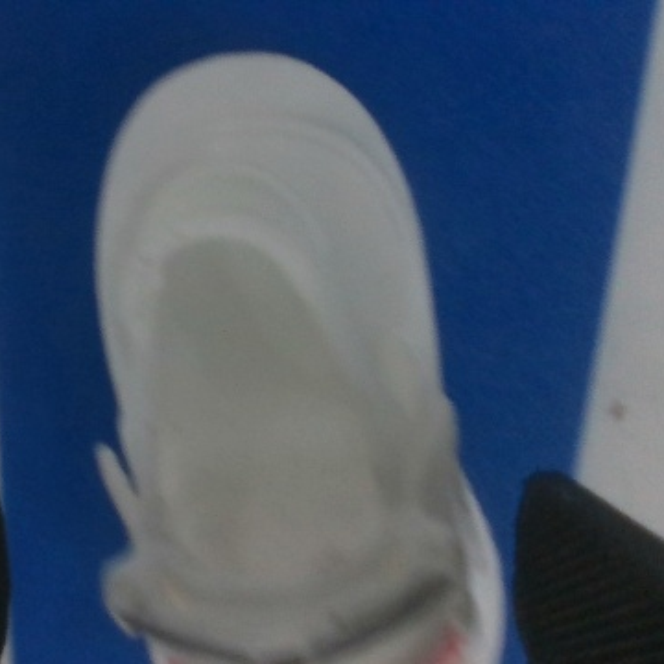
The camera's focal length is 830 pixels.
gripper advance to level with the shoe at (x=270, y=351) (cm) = 2.7
